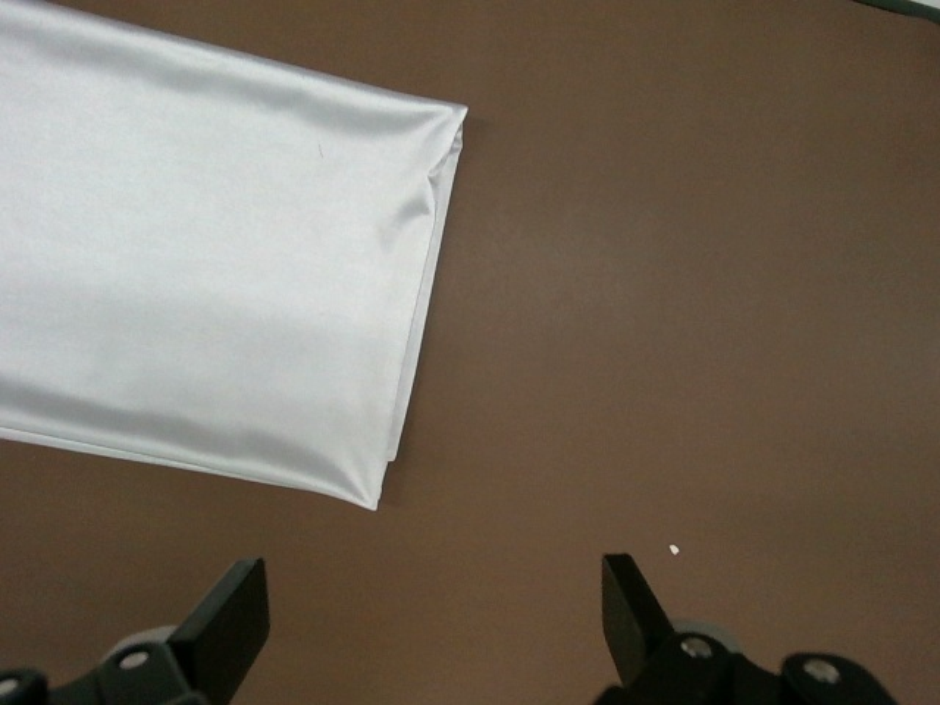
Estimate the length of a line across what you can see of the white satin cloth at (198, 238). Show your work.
Physical size ~ 34.9 cm
Edges: (156, 462), (234, 52)
Size in pixels = sqrt((234 - 156)**2 + (462 - 52)**2) = 417 px
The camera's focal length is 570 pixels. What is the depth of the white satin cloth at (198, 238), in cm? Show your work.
Depth = focal length * physical size / size in pixels = 570 * 34.9 / 417 = 47.7 cm
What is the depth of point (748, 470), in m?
0.540
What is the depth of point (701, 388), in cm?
52.8
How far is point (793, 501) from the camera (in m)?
0.547
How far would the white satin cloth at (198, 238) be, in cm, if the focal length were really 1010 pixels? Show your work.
Depth = focal length * physical size / size in pixels = 1010 * 34.9 / 417 = 84.5 cm
